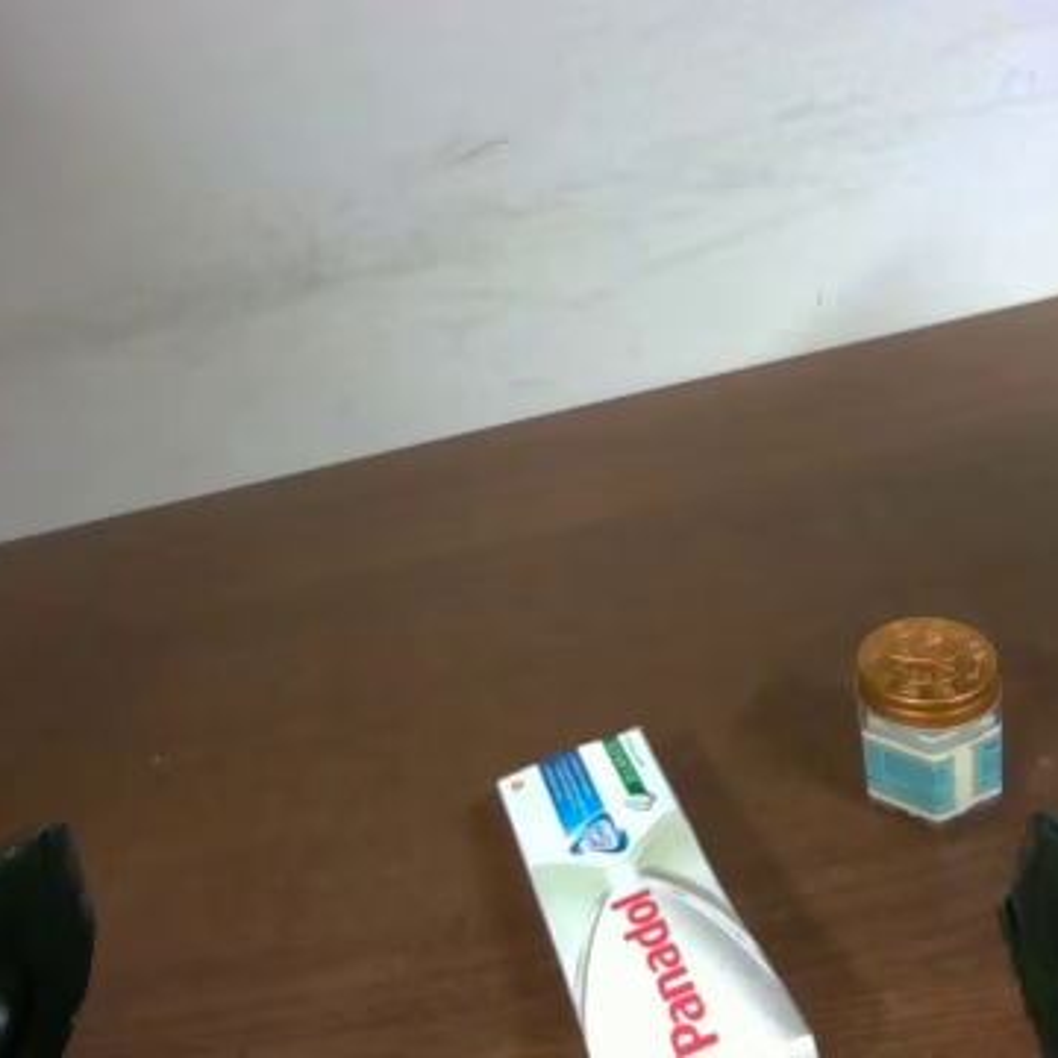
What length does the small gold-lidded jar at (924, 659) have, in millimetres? I'd guess 59 mm.
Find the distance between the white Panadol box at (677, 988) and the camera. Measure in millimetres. The white Panadol box at (677, 988) sits about 234 mm away.
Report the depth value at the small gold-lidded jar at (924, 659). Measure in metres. That's 0.278 m.
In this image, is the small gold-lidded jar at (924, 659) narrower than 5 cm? Yes
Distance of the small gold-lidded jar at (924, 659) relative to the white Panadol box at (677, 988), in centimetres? My estimate is 11.7 cm.
